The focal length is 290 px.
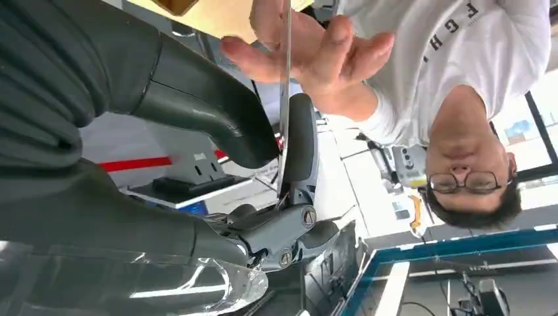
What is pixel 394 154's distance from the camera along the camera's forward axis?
175.5 cm
